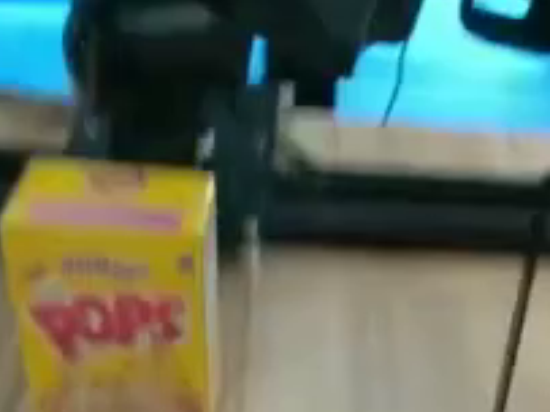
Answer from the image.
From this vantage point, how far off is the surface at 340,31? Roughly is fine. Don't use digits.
twenty centimetres
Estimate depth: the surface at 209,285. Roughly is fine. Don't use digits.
thirty-nine centimetres
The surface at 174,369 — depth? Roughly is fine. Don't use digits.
thirty-nine centimetres
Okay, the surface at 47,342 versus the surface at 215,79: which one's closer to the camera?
the surface at 47,342
